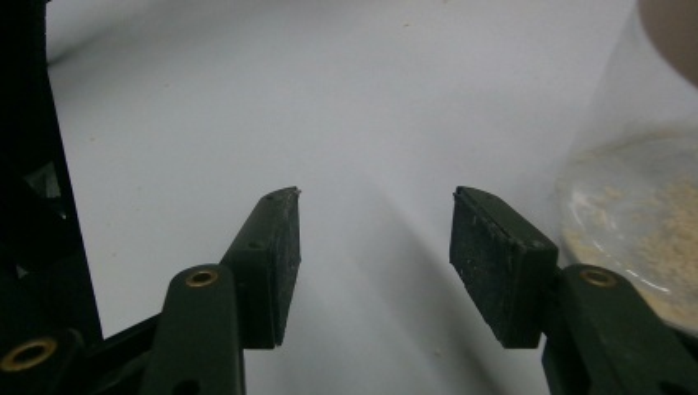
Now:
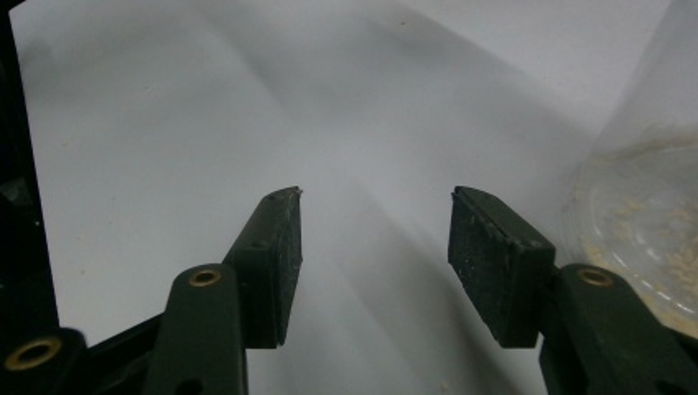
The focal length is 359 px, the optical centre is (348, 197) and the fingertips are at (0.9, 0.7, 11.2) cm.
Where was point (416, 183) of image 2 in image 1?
[415, 178]
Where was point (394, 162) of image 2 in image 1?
[394, 159]
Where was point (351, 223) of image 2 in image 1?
[353, 217]
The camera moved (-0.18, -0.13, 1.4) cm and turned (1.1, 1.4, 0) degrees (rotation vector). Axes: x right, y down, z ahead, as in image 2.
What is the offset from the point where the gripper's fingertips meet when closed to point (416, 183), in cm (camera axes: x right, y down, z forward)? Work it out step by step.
Match in image 1: (415, 178)
Lens distortion: small
With the camera's turn undone = (415, 178) rotated by (-1.1, -1.4, 0) degrees = (406, 185)
Shift in x = 406 - 416 = -10 px
Pixels from centre = 406 - 348 = 58 px
Depth = (focal length · move right - pixels from centre · move ahead) / shift = (359 · (-0.18) - 58 · 1.4) / (-10) = (-64.62 - 81.2) / (-10) = -145.82 / (-10) = 14.6 cm
Right of the camera = (x - centre x) · depth / focal length = (416 - 348) · 14.6 / 359 = 2.8 cm
Down from the camera = (y - centre y) · depth / focal length = (183 - 197) · 14.6 / 359 = -0.6 cm
Offset = (right, down, depth) - fingertips = (2.8, -0.6, 14.6) - (0.9, 0.7, 11.2) = (1.9, -1.3, 3.4) cm
Between the fingers? no
